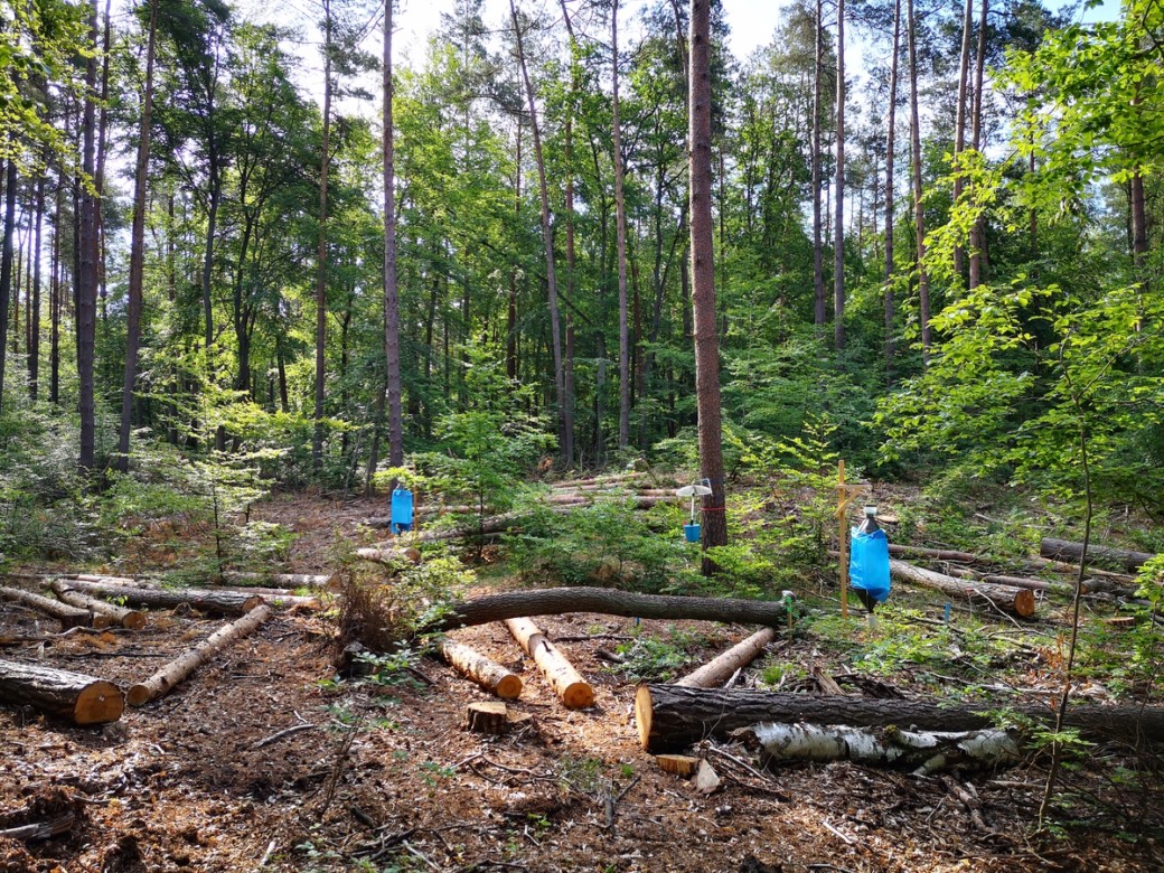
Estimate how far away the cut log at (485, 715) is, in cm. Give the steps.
Endpoints: (466, 717), (508, 718)
Physical size ~ 28.5 cm
Apparent size = sqrt((508 - 466)**2 + (718 - 717)**2) = 42 px
Focal length ~ 600 px
Distance = focal length * physical size / apparent size = 600 * 28.5 / 42 = 407.1 cm
